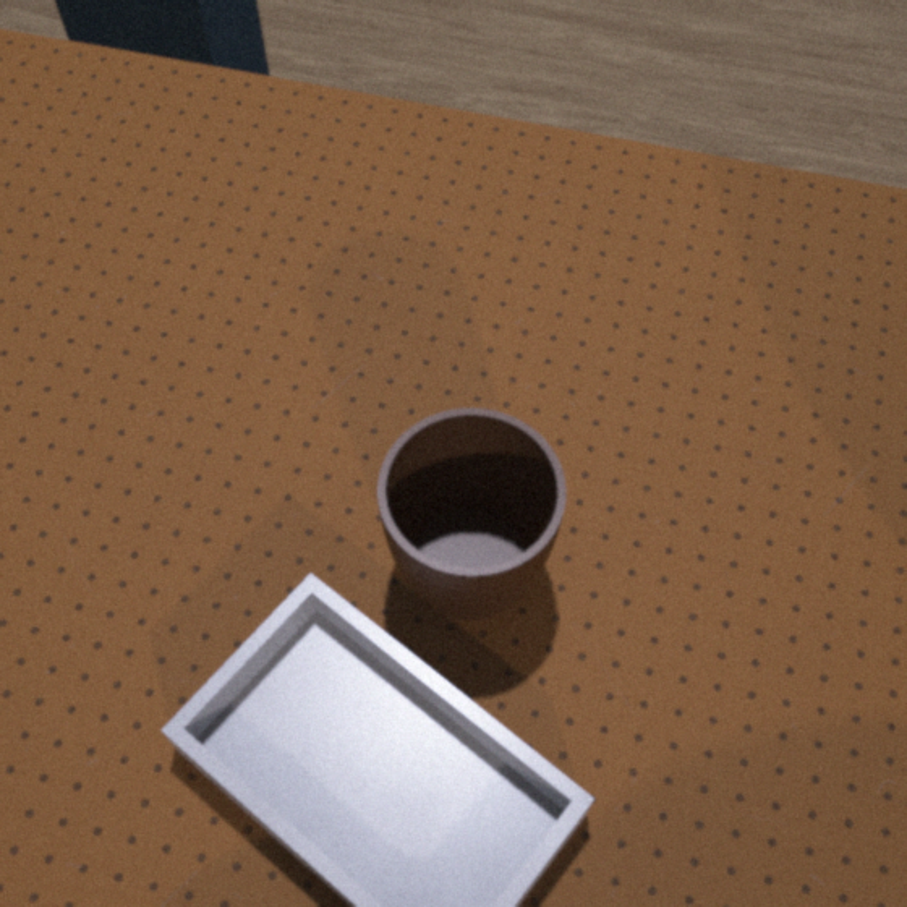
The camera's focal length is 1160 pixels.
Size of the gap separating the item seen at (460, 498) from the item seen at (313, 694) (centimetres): 1.5 cm
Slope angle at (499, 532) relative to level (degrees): 0°
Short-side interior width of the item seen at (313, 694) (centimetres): 5.1 cm
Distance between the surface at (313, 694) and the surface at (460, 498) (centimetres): 7.4 cm
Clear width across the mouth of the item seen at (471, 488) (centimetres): 4.6 cm
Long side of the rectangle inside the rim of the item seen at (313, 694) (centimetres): 9.3 cm
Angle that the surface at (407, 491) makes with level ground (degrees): 83°
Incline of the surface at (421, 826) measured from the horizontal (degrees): 0°
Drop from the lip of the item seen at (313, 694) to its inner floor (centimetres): 1.4 cm
